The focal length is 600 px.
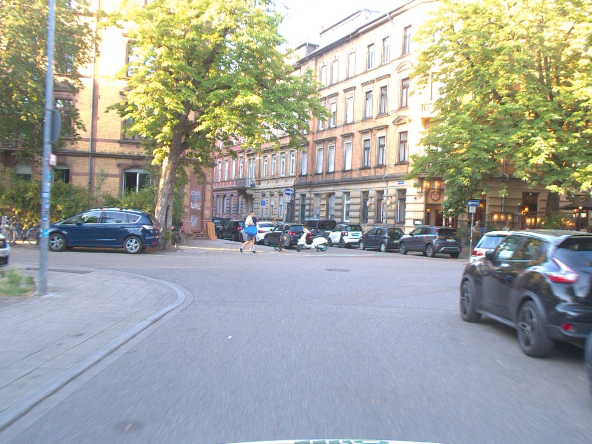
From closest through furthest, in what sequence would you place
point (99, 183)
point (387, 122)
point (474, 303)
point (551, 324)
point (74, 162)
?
point (551, 324) < point (474, 303) < point (99, 183) < point (74, 162) < point (387, 122)

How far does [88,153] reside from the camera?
3485cm

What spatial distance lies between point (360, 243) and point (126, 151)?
49.8ft

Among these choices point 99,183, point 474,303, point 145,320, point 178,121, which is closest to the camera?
point 145,320

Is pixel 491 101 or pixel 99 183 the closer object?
pixel 491 101

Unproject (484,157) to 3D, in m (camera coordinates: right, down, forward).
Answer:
(8.30, -2.69, 26.03)

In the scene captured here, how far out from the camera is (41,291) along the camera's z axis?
11036 mm

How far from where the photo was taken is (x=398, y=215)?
40.3m

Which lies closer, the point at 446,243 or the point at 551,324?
the point at 551,324

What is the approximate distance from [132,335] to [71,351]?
1.03m

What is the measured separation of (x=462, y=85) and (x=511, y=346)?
23750mm

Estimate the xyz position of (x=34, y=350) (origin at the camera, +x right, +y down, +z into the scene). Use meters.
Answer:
(-2.86, 1.35, 6.63)

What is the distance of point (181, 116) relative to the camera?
25539 millimetres

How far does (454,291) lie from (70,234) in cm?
1550

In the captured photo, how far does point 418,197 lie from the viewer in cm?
3812

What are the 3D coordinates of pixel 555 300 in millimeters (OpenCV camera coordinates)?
(3029, 868, 6907)

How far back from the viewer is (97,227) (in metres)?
23.3

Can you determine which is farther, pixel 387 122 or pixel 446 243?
pixel 387 122

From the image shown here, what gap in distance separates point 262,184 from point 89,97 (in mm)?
28589

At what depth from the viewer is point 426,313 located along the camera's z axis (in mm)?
10286

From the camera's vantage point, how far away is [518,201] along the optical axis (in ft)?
123

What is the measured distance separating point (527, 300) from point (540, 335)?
1.75 feet

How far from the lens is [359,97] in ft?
148
